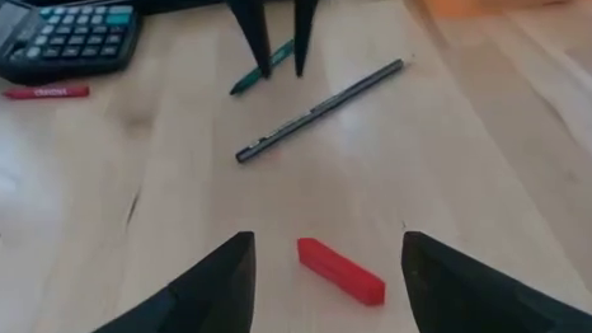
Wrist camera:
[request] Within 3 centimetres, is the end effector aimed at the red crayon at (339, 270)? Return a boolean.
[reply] false
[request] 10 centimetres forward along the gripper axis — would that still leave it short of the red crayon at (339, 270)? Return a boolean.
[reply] false
